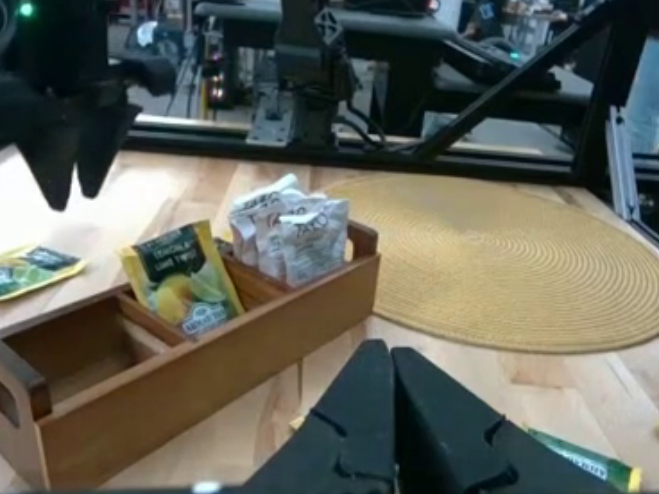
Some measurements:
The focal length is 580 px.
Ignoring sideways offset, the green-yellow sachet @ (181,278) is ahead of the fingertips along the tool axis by 23.1 cm.
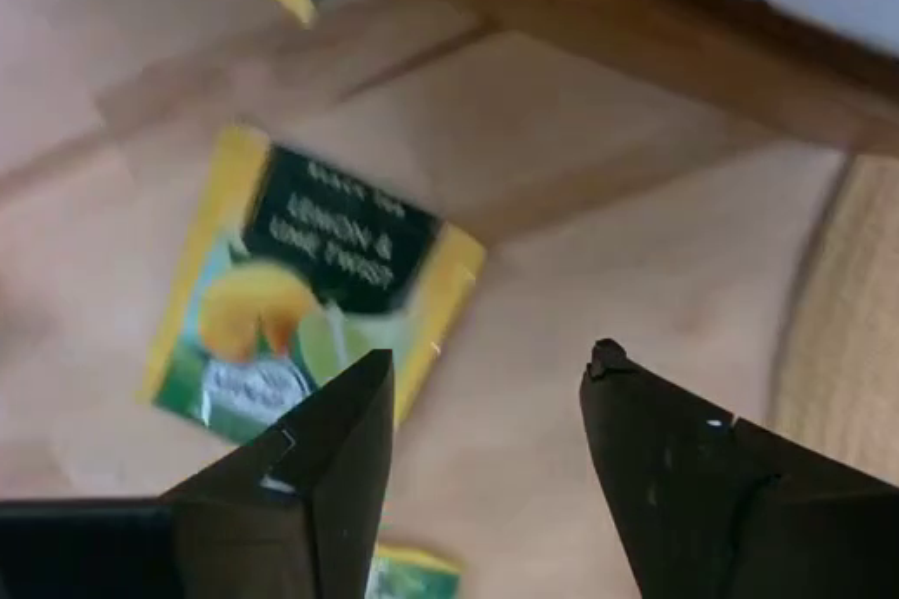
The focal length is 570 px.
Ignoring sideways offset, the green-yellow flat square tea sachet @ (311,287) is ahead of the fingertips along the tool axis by 3.0 cm.
